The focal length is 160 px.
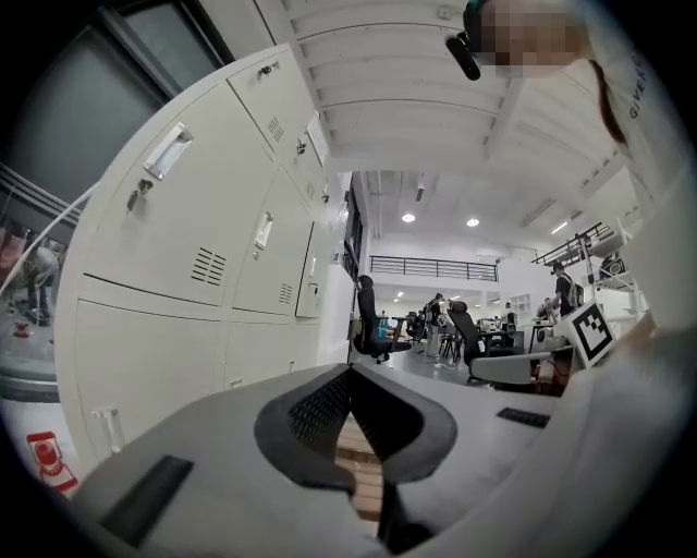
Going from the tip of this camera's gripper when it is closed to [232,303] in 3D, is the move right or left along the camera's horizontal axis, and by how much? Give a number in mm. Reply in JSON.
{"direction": "left", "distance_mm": 273}

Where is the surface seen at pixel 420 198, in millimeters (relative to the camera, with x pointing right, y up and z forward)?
(2461, 2796, 5063)

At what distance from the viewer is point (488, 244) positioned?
18.832 feet

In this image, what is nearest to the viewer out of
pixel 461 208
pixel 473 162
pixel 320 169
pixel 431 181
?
pixel 320 169

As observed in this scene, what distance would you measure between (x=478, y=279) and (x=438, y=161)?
237.04 inches

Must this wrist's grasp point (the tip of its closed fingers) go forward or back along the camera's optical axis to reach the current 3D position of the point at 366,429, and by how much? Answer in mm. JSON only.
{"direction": "back", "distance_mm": 32}

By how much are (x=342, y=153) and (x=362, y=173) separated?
293.0 centimetres

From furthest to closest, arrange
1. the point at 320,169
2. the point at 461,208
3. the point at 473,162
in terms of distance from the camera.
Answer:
the point at 461,208 > the point at 473,162 > the point at 320,169

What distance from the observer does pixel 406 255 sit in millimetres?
6165

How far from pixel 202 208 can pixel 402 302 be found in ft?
20.30

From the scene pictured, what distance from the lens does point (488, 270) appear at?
5633mm

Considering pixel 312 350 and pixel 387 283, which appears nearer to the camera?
pixel 312 350

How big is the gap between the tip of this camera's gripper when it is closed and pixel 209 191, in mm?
380

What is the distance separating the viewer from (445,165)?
1473mm

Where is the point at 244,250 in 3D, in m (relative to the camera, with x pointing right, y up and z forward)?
(-0.251, 0.072, 0.354)

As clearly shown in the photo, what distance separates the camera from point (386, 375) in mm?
86

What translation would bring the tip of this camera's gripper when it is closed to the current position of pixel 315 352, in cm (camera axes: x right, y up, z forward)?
(-18.7, -33.0, 71.0)

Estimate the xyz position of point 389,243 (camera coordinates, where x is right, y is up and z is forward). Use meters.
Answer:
(1.601, 1.462, 6.382)

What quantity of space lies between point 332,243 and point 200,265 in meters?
0.80

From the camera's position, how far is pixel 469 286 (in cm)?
554.9

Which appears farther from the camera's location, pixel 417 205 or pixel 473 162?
pixel 417 205

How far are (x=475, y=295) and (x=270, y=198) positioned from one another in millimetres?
7236

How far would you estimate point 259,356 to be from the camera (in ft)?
1.36

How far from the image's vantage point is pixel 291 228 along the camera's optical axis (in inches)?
21.38

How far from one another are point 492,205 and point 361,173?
4.52m

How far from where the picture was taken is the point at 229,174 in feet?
0.89

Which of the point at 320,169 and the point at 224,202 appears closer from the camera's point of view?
the point at 224,202
